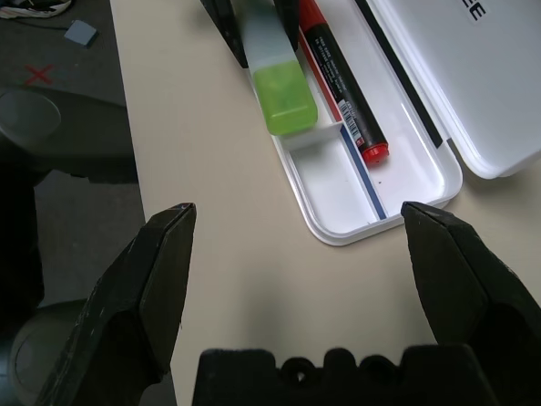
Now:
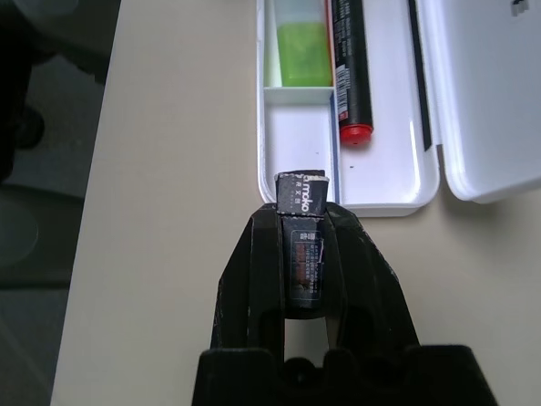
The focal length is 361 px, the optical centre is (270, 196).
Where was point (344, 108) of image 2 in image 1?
[358, 135]
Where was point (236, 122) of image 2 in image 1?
[266, 177]
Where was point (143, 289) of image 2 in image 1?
hidden
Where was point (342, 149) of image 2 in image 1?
[369, 169]
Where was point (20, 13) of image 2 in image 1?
[15, 143]
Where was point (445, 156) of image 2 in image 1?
[458, 146]
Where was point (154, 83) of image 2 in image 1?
[181, 167]
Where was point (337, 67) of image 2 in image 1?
[338, 102]
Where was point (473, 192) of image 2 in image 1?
[496, 170]
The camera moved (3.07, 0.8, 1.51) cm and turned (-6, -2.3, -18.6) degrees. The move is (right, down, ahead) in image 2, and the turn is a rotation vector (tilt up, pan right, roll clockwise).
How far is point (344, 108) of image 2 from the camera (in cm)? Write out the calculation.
Same point in image 1: (358, 135)
Lens distortion: small
Without the rotation = (358, 135) rotated by (6, 2.3, 18.6) degrees = (397, 130)
Parallax in x = 397 - 344 = 53 px
Pixels from centre = 397 - 270 = 127 px
Depth = (focal length · move right - pixels from centre · move ahead) / parallax = (361 · 3.07 - 127 · 1.51) / 53 = (1108.27 - 191.77) / 53 = 916.5 / 53 = 17.3 cm
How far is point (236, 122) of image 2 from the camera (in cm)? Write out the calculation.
Same point in image 1: (266, 177)
Lens distortion: small
Without the rotation = (266, 177) rotated by (6, 2.3, 18.6) degrees = (293, 141)
Parallax in x = 293 - 236 = 57 px
Pixels from centre = 293 - 270 = 23 px
Depth = (focal length · move right - pixels from centre · move ahead) / parallax = (361 · 3.07 - 23 · 1.51) / 57 = (1108.27 - 34.73) / 57 = 1073.54 / 57 = 18.8 cm
